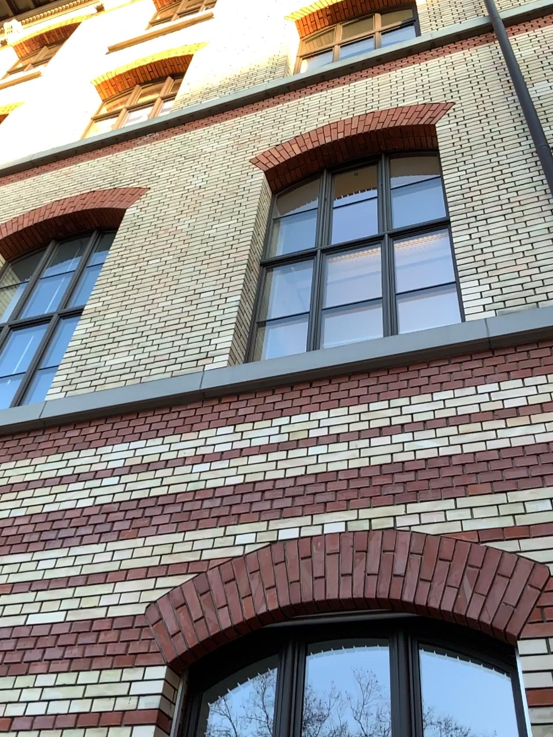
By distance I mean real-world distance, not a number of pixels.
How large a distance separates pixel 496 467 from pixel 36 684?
2.67 meters

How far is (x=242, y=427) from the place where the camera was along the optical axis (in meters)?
4.60

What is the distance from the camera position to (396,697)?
3.31 meters

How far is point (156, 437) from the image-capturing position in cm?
484

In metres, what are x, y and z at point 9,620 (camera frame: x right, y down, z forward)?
(-1.54, 1.46, 4.13)

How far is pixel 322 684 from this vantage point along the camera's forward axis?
4606 millimetres

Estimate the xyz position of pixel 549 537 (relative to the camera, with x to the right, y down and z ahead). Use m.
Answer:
(1.30, 0.80, 3.35)

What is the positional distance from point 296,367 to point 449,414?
43.9 inches

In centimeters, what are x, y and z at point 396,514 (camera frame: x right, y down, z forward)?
(64, 77, 377)

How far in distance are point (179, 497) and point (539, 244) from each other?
9.81 ft

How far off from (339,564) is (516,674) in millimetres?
967

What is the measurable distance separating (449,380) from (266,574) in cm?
159

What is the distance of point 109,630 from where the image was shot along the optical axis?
383cm

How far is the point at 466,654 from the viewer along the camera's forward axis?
11.0 ft

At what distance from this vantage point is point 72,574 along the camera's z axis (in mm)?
4198

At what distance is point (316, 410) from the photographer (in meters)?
4.49

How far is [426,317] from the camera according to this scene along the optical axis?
4836 mm
